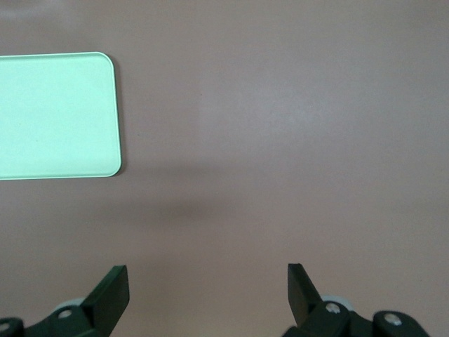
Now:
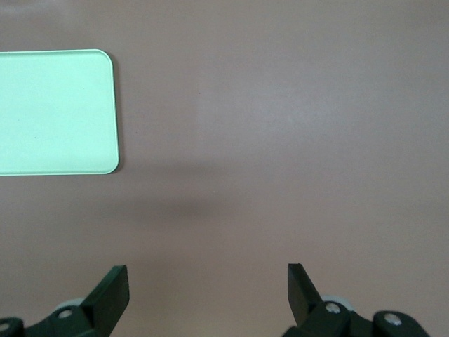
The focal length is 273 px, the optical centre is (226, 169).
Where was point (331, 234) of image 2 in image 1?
[334, 234]
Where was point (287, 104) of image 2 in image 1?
[289, 105]
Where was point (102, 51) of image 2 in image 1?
[103, 54]
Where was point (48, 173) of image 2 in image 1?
[49, 176]
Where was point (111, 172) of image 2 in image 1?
[114, 174]
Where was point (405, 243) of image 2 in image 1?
[408, 242]
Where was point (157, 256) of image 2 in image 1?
[161, 258]
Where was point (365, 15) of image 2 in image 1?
[366, 14]
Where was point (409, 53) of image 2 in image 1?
[409, 52]
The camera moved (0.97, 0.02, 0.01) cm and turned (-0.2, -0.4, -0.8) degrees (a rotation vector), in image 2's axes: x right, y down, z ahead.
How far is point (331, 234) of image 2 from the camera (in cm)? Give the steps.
In image 1: (334, 234)
Lens distortion: small
With the camera's turn undone = (334, 234) rotated by (0.2, 0.4, 0.8) degrees = (335, 235)
Disparity in x = 335 - 331 = 4 px, too small to triangulate
Estimated depth ≈ 60.7 cm
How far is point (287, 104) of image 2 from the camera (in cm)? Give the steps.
In image 1: (289, 105)
Lens distortion: small
With the camera's turn undone = (289, 105) rotated by (0.2, 0.4, 0.8) degrees = (292, 105)
Disparity in x = 292 - 287 = 5 px, too small to triangulate
Estimated depth ≈ 57.4 cm
